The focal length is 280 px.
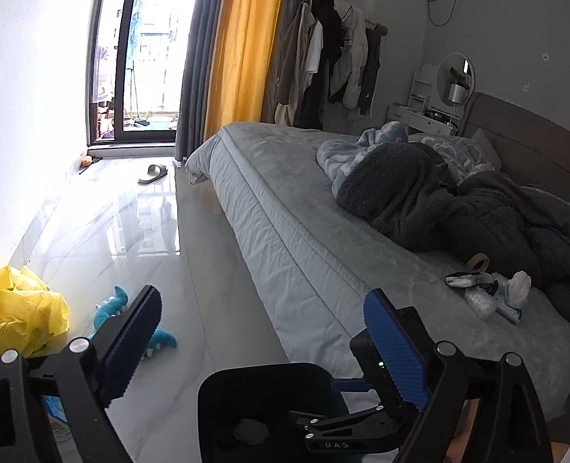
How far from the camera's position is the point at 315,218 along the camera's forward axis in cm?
54.3

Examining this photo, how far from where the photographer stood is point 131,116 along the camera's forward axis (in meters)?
1.823

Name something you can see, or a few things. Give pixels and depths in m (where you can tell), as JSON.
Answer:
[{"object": "crumpled yellow bag", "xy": [17, 316]}, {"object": "bed", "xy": [308, 239], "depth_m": 0.505}, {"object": "bin", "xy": [219, 419]}, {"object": "slipper", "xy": [152, 172], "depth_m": 1.545}]

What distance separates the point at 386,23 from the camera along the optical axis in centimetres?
189.6

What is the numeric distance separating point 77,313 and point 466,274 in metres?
0.988

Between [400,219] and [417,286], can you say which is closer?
[417,286]

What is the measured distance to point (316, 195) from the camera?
24.15 inches

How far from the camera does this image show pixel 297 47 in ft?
4.910

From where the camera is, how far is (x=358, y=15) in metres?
1.602

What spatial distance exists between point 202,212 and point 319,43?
4.314 feet

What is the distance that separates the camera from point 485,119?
5.423 feet

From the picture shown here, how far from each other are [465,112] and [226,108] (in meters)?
1.963

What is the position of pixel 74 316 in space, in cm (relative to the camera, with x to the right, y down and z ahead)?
(-63.9, 27.9, 63.4)

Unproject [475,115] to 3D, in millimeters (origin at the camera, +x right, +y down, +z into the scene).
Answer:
(1609, -913, 1730)

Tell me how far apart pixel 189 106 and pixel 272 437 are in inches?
71.97

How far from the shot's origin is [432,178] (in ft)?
1.686

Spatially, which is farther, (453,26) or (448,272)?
(453,26)

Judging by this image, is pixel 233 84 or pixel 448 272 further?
pixel 233 84
